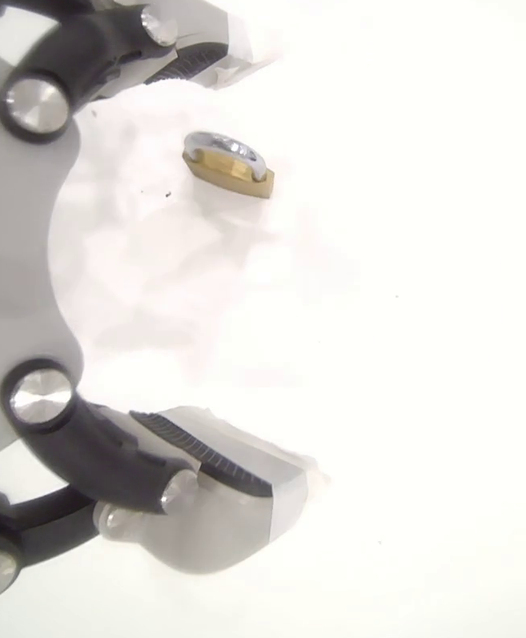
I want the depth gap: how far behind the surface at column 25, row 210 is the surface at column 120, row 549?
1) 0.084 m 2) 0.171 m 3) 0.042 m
2
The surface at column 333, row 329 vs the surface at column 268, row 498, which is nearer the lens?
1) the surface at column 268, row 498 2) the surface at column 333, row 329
1
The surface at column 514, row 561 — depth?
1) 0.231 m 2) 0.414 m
1
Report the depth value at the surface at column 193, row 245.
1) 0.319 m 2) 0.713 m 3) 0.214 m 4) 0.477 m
3
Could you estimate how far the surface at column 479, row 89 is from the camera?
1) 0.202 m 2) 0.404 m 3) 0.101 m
1
